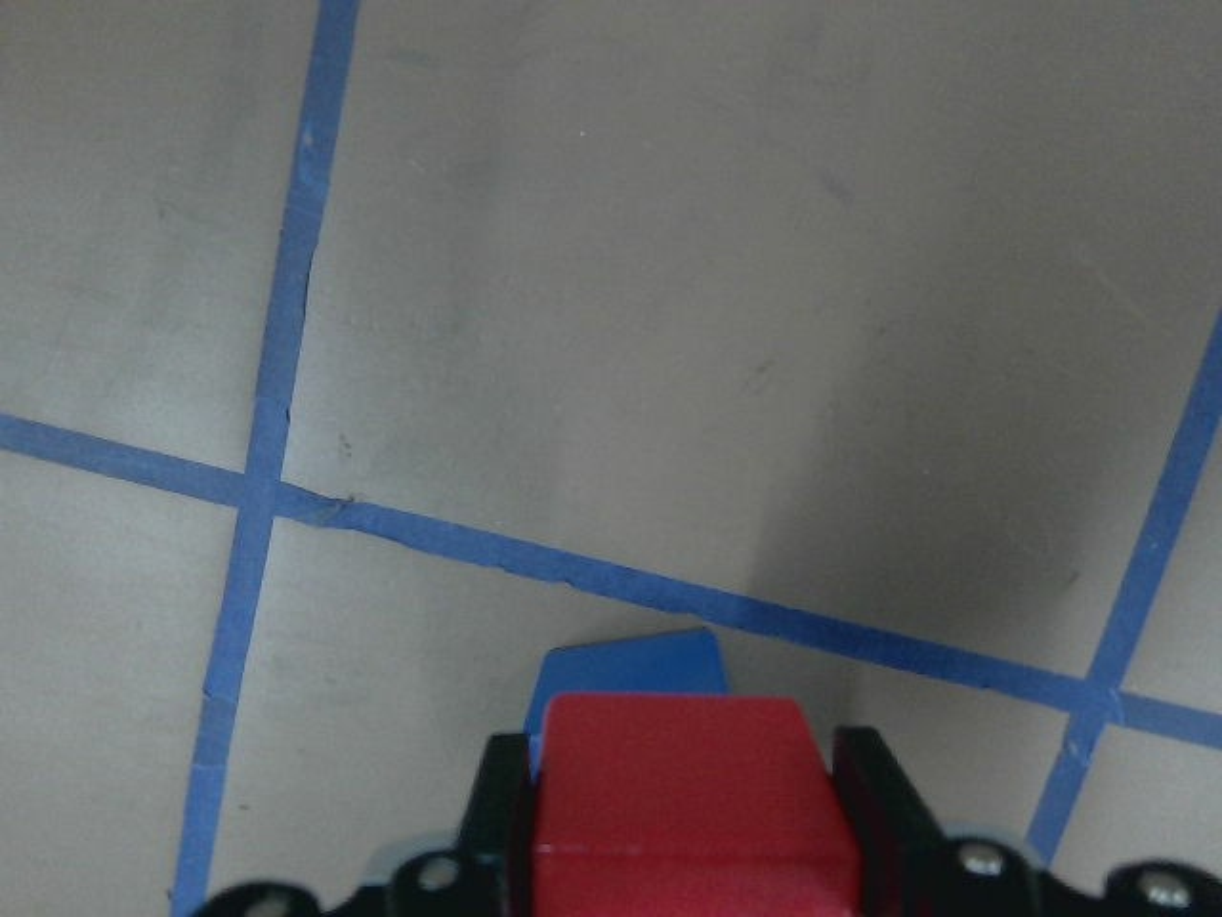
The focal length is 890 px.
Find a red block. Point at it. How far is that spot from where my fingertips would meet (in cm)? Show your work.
Where the fingertips would meet: pixel (680, 778), depth ≈ 16.0 cm
Red block: pixel (690, 807), depth ≈ 13.7 cm
Ahead = object depth - fingertip depth = 13.7 - 16.0 = -2.3 cm
Right of the fingertips ≈ 0.0 cm
Down from the fingertips ≈ -0.4 cm
Distance = sqrt(ahead^2 + right^2 + down^2) = sqrt((-2.3)^2 + 0.0^2 + (-0.4)^2) = 2.3 cm
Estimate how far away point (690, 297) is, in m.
0.228
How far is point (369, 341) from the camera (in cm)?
23.3
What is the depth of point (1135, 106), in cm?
21.6
